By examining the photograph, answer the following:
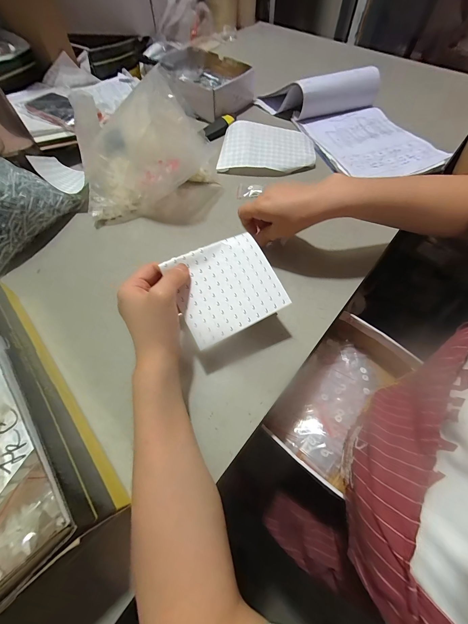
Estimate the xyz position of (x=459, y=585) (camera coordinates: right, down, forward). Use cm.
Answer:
(11.9, 14.5, 13.2)

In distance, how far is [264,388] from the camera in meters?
0.311

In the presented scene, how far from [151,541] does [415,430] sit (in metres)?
0.237

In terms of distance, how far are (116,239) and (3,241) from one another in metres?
0.157

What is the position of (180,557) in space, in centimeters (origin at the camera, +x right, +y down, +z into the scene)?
(-4.2, 18.9, 19.3)

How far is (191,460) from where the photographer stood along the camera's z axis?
0.245 meters

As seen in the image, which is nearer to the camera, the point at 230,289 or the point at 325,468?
the point at 230,289

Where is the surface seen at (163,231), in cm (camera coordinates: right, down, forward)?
(-12.5, -14.2, 44.3)

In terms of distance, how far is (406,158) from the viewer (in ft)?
1.702

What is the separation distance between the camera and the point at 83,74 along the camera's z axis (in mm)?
600

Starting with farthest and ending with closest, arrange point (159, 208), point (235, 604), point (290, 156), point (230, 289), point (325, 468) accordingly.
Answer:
point (290, 156) → point (159, 208) → point (325, 468) → point (230, 289) → point (235, 604)

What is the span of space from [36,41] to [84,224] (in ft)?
1.567

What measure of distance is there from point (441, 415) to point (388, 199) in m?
0.254

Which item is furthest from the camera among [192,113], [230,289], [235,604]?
[192,113]

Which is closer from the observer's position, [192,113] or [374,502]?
[374,502]

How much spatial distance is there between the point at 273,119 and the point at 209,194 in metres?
0.322

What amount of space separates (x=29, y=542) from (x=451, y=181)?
1.870ft

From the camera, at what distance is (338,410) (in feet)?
1.283

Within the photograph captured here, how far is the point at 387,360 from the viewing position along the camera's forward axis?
1.323 ft

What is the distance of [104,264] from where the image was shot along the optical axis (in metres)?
0.416

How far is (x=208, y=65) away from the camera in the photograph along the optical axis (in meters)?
0.650

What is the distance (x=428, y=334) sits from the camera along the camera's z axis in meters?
0.965

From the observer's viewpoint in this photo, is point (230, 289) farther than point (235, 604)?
Yes
